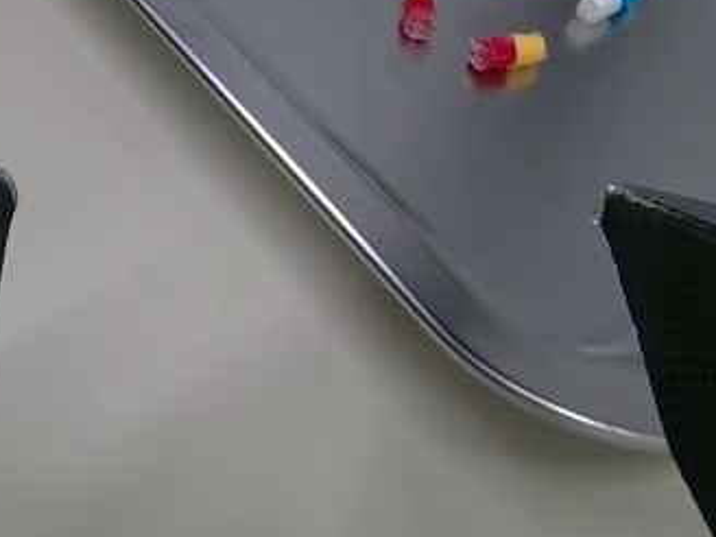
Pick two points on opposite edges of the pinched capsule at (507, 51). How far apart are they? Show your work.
Real size ≈ 2.0 cm
Edges: (469, 56), (547, 47)
Size in the image = √((547 − 469)² + (56 − 47)²) = 79 px
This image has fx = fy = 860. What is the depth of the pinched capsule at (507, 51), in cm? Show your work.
Depth = focal length × real size / size in the image = 860 × 2.0 / 79 = 21.8 cm
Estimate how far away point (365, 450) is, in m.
0.15
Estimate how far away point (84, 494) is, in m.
0.14
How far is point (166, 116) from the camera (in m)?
0.20
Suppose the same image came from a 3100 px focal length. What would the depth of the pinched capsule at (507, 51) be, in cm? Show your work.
Depth = focal length × real size / size in the image = 3100 × 2.0 / 79 = 78.5 cm
